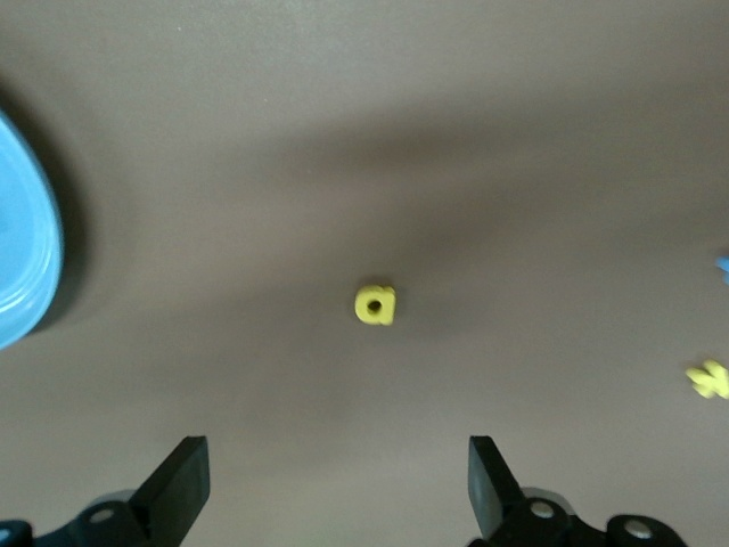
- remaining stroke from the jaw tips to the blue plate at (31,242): 9.9 cm.
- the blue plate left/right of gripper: Left.
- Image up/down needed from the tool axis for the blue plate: Up.
